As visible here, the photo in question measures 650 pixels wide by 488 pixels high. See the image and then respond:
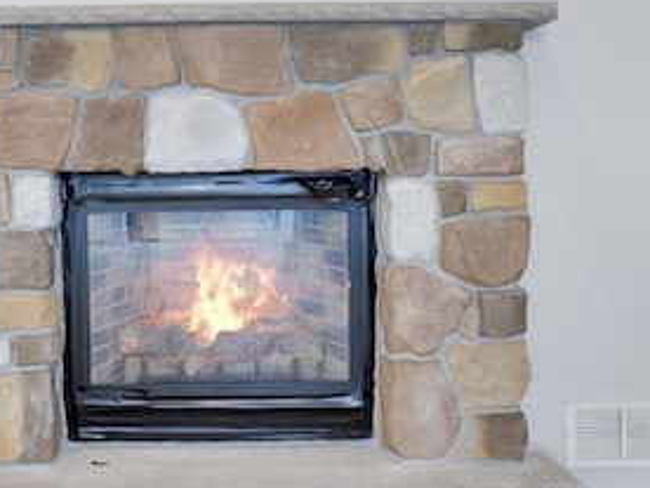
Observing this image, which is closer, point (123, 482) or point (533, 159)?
point (123, 482)

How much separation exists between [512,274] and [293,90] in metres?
0.72

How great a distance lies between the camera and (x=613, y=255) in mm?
2480

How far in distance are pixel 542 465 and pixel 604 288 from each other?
55cm

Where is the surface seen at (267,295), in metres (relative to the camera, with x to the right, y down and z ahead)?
(-0.16, 0.14, 2.26)

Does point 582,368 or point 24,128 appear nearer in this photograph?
point 24,128

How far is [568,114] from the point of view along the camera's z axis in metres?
2.41

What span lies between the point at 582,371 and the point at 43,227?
157 cm

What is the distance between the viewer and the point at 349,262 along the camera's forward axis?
2.23 meters

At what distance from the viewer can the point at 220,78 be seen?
2006 mm

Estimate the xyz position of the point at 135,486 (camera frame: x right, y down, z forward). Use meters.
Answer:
(-0.47, 0.59, 2.01)

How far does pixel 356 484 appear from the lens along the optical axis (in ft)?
6.86

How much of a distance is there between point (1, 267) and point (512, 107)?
1357 millimetres

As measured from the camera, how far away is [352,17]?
199 centimetres

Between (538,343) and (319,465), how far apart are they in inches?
29.2

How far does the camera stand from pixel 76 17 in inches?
74.4

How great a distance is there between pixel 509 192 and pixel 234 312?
790 millimetres

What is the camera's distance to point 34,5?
2071 mm

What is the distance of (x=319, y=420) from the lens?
2.29 metres

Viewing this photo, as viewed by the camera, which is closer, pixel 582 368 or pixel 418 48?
pixel 418 48

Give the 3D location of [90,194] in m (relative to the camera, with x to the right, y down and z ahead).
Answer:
(-0.62, -0.13, 2.10)
